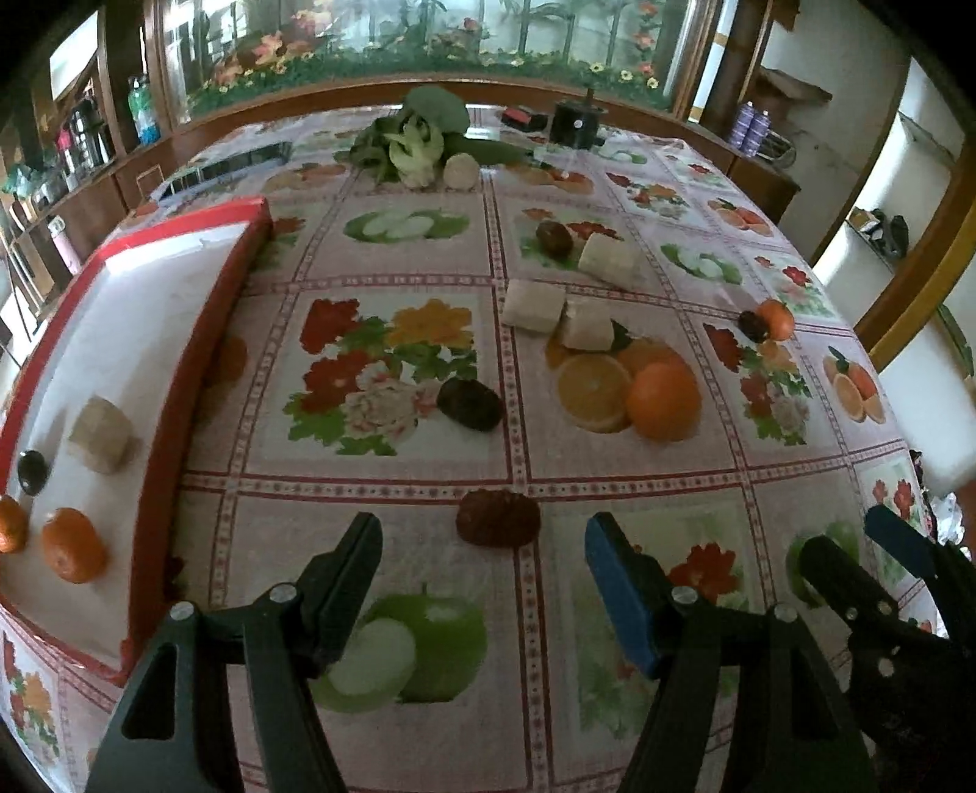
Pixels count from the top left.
Suppose an object were set at the exact midpoint of the dark red date and the small orange at (x=776, y=318). Would it show up left of the dark red date in the image?
=> No
Pushing the small orange at (x=776, y=318) over toward the dark red date: left or right, camera view?
=> Left
If the gripper always grabs whichever remaining object is closest to the camera, would it grab the dark red date later than the small orange at (x=776, y=318)?
=> No
Should someone behind the camera, looking the same way, grab the red-rimmed tray at (x=202, y=341) with their right or left hand if they want to reach across their body?
=> Right
If the picture loses rows of pixels from its bottom, does the small orange at (x=776, y=318) outlast the dark red date?
=> Yes
To stretch a string straight from the camera to one object, which needs the shorter string, the small orange at (x=776, y=318) or the dark red date?
=> The dark red date
